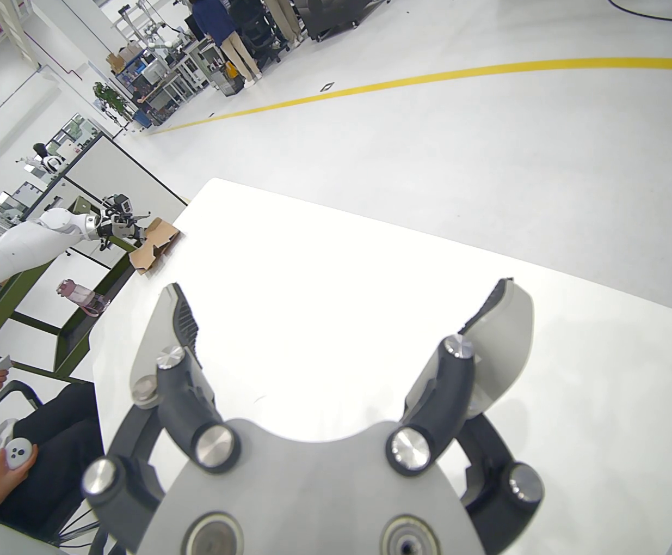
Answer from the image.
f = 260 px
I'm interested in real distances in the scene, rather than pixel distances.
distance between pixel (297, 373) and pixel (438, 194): 42 in
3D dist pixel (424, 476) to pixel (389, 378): 9 in
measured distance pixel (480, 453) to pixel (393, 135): 67 in
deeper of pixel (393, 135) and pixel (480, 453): pixel (393, 135)
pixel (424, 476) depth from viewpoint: 2 in
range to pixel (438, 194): 45 in
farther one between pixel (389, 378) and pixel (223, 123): pixel (223, 123)
